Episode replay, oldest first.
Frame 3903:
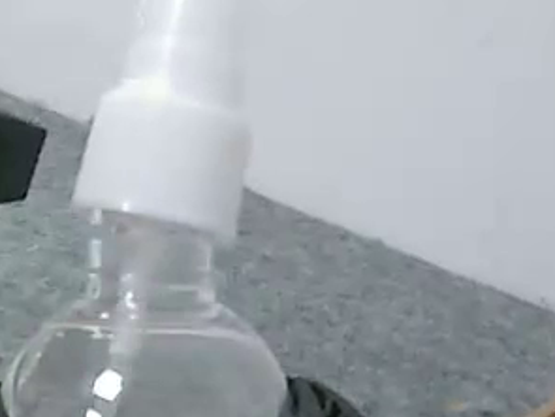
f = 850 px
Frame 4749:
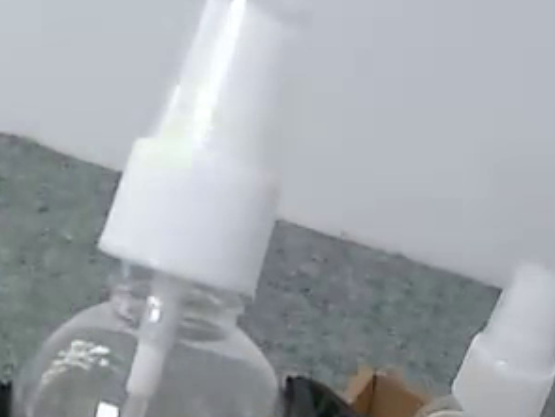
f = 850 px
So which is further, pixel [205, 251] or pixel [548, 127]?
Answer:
I think pixel [548, 127].
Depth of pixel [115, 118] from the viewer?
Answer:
Looks like 49.2 centimeters.
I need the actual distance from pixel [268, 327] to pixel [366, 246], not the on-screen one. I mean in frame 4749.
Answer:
That's roughly 8.9 centimeters.
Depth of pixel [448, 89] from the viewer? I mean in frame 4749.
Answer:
I'd estimate 41.8 centimeters.
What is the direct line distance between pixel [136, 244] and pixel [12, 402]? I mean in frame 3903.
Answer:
2.8 centimeters or so.
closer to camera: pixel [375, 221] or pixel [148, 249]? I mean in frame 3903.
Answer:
Should be pixel [148, 249].
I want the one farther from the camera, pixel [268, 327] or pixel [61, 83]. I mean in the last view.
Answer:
I think pixel [61, 83].
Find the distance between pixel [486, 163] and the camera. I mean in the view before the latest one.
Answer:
Around 47.7 centimeters.
